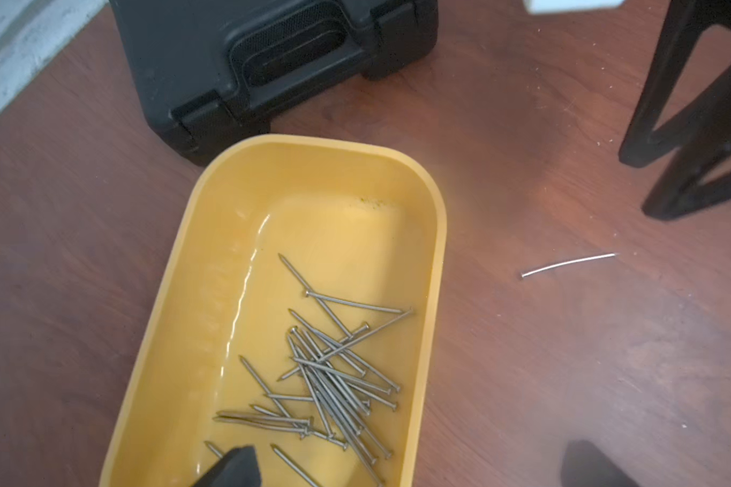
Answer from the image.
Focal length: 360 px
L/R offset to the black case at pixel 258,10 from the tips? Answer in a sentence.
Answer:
I need to move sideways to line up with the black case at pixel 258,10, and the move is 11.4 centimetres to the left.
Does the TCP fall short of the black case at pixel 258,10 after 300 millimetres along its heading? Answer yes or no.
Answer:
No
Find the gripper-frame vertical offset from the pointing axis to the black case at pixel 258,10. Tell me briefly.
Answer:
It's 11.7 centimetres up in the gripper's frame.
